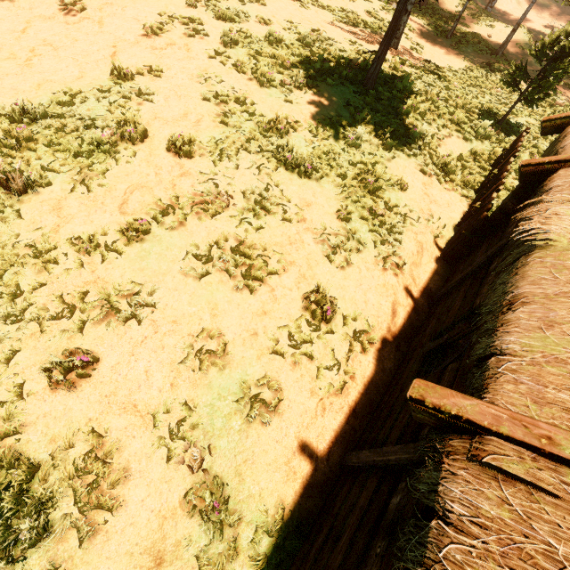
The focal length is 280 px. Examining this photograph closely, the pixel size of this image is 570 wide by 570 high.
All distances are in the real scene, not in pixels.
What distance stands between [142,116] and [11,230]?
4.04 m

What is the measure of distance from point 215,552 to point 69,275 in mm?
4619

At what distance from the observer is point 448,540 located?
1400 mm

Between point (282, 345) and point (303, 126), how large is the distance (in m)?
6.36

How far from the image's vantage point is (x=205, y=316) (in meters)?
4.88

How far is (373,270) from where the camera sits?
6410 mm

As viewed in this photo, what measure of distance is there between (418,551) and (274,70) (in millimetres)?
11271

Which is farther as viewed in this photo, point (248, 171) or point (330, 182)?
point (330, 182)

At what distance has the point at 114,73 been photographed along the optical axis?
7652 millimetres

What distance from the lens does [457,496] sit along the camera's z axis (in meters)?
1.52

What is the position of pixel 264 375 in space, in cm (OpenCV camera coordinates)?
(-33, 148, 466)

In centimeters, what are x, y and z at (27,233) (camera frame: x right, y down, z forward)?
(-451, -90, 498)

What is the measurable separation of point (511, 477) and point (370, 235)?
232 inches

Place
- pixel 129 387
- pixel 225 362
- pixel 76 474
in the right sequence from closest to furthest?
pixel 76 474 → pixel 129 387 → pixel 225 362

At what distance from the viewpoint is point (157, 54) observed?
8.61 metres

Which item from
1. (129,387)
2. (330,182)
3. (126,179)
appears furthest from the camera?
(330,182)

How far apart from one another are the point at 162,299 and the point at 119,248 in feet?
4.23

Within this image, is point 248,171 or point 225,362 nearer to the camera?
point 225,362

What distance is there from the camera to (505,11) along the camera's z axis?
2788 cm

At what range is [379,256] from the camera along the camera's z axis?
655 centimetres

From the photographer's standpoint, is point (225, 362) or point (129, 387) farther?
point (225, 362)

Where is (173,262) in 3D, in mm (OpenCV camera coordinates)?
(-2047, -416, 5219)

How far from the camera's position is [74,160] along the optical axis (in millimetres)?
5957
